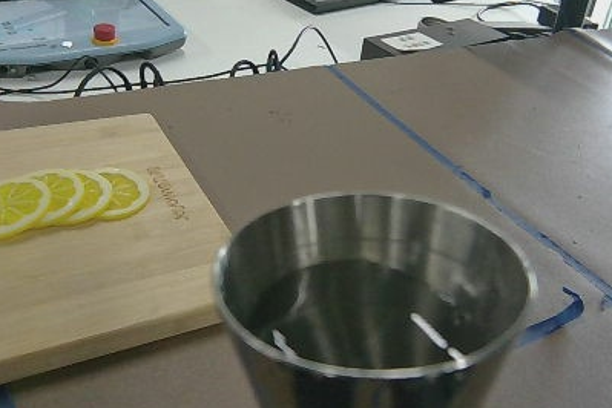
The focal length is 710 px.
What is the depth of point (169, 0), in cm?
120.7
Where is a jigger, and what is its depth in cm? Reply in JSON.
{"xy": [371, 307], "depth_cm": 15.7}
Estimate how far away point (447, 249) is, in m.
0.153
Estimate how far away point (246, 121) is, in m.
0.663
